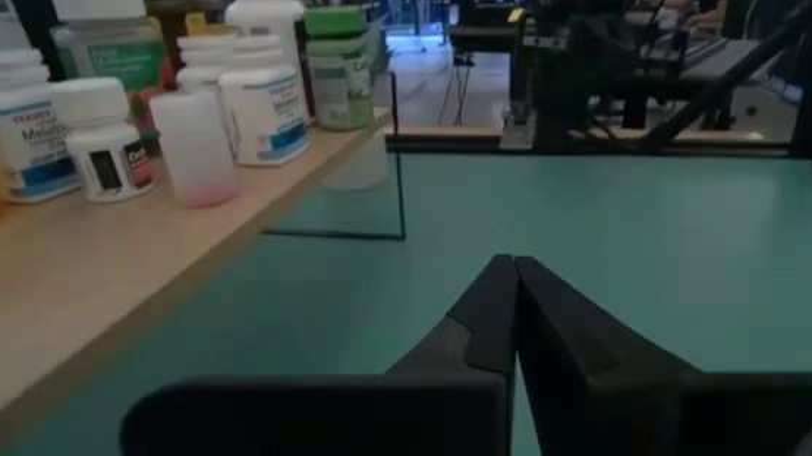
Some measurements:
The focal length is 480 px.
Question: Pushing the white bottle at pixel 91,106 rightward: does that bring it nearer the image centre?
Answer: yes

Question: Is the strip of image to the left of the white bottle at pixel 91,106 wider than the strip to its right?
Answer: no

